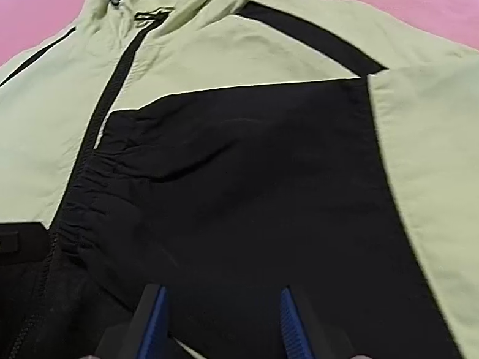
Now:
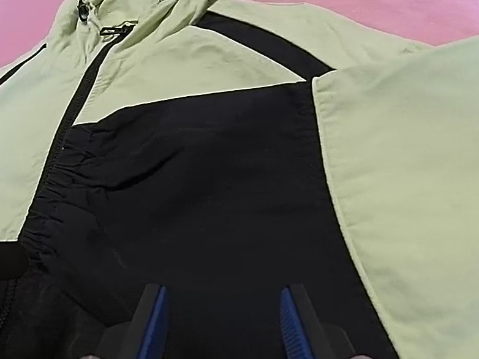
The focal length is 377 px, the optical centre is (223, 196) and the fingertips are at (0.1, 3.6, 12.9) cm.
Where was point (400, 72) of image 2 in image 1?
[456, 75]
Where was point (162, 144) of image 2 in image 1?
[212, 135]
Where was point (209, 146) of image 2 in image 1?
[266, 139]
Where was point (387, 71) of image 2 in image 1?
[443, 73]
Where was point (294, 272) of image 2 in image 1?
[352, 272]
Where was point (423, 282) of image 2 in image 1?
out of view
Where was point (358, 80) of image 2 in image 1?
[414, 80]
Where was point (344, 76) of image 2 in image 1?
[401, 75]
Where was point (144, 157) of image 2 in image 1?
[193, 148]
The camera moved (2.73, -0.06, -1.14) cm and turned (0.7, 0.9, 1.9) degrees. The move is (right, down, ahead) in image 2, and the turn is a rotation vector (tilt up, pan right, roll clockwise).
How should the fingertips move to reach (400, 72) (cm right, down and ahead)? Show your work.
Same point in image 1: (456, 75)
Lens distortion: too large to triangulate
Depth: about 19.9 cm
Right of the camera: about 10.6 cm
Down from the camera: about -7.4 cm
Offset = (right, down, depth) - fingertips = (10.6, -7.4, 19.9) - (0.1, 3.6, 12.9) = (10.5, -11.0, 7.0) cm
Would the fingertips close on that exact spot? no
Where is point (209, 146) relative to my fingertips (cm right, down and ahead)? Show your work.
Same point in image 1: (266, 139)
Lens distortion: small
Without the rotation = (266, 139) rotated by (-0.7, -0.9, -1.9) degrees = (258, 143)
Shift in x = 258 - 209 = 49 px
Pixels from centre = 258 - 223 = 35 px
Depth = (focal length * move right - pixels from centre * move ahead) / shift = (377 * 2.73 - 35 * (-1.14)) / 49 = (1029.21 - (-39.9)) / 49 = 1069.11 / 49 = 21.8 cm
Right of the camera = (x - centre x) * depth / focal length = (209 - 223) * 21.8 / 377 = -0.8 cm
Down from the camera = (y - centre y) * depth / focal length = (146 - 196) * 21.8 / 377 = -2.9 cm
Offset = (right, down, depth) - fingertips = (-0.8, -2.9, 21.8) - (0.1, 3.6, 12.9) = (-0.9, -6.5, 8.9) cm
Would the fingertips close on that exact spot? no
